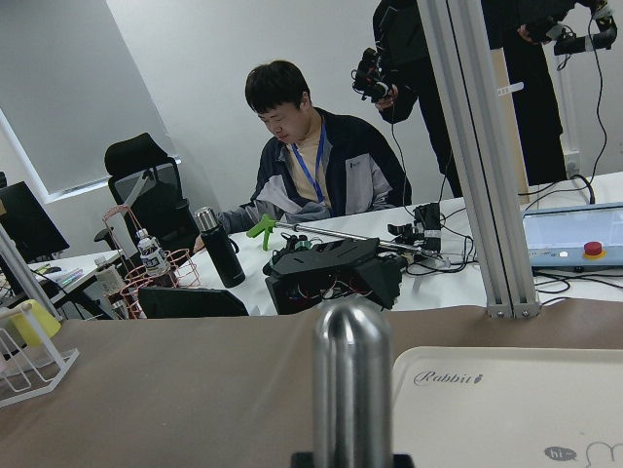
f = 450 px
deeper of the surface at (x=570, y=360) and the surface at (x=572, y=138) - the surface at (x=572, y=138)
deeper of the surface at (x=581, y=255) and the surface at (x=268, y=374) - the surface at (x=581, y=255)
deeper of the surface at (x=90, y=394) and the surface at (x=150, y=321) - the surface at (x=150, y=321)
